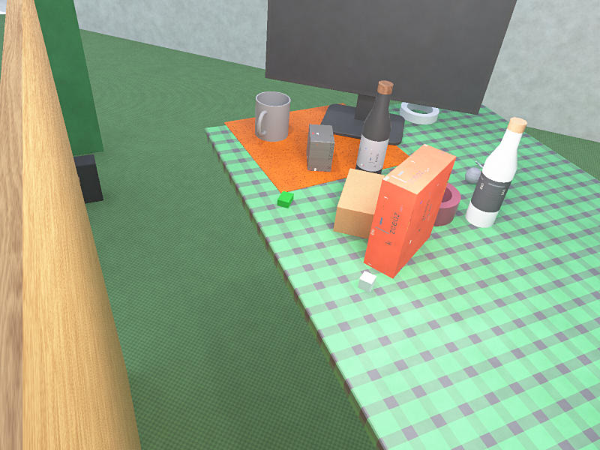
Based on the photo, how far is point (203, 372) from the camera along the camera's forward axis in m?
1.749

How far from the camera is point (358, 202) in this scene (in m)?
0.937

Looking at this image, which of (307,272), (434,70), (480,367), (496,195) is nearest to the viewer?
(480,367)

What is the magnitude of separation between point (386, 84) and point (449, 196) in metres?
0.272

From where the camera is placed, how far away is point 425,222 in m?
0.884

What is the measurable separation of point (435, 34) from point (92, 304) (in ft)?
3.103

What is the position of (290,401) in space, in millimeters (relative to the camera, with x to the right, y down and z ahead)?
(-33, 619, 1687)

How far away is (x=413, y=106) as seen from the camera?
1427mm

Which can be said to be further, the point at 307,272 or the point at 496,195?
the point at 496,195

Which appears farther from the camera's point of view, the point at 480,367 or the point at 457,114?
the point at 457,114

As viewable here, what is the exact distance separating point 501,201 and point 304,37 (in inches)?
24.74

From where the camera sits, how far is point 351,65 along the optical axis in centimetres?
122.9

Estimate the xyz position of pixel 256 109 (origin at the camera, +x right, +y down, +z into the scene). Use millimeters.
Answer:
(-106, -283, 1185)

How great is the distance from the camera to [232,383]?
1.723 meters

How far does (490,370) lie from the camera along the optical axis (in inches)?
28.92

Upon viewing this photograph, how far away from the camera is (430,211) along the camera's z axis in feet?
2.881

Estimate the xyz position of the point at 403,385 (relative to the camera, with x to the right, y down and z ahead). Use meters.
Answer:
(0.151, 0.234, 0.701)

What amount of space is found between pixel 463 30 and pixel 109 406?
41.63 inches

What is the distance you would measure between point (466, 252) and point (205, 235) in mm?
1595

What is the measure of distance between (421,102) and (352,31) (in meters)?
0.253

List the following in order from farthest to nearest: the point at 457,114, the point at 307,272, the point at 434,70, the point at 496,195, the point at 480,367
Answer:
the point at 457,114 > the point at 434,70 > the point at 496,195 > the point at 307,272 > the point at 480,367

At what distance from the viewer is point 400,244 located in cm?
82.0
